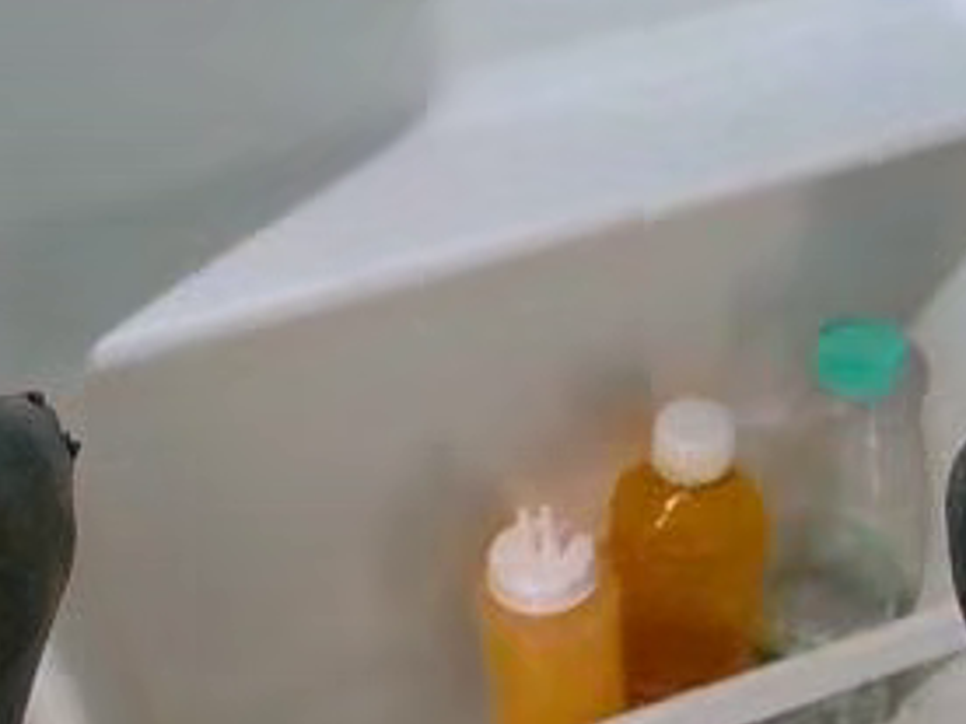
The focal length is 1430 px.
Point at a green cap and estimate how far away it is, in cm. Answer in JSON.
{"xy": [859, 351], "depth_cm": 50.7}
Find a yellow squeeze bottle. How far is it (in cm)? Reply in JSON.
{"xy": [547, 603], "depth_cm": 50.0}
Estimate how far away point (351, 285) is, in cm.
36.6
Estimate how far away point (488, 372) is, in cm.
46.8
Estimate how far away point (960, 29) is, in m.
0.420
